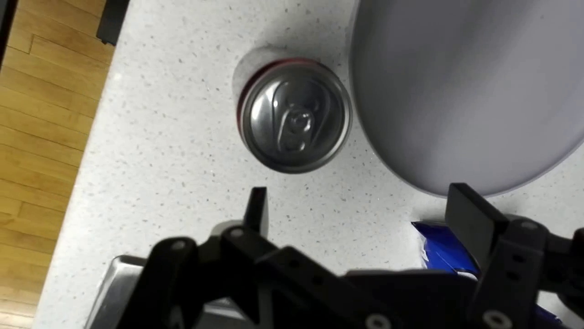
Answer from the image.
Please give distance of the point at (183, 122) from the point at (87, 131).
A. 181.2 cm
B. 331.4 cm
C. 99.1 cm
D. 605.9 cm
C.
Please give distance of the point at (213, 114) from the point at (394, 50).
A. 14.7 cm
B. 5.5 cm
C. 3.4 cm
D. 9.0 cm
A.
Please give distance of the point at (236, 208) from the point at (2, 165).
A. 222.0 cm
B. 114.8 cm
B.
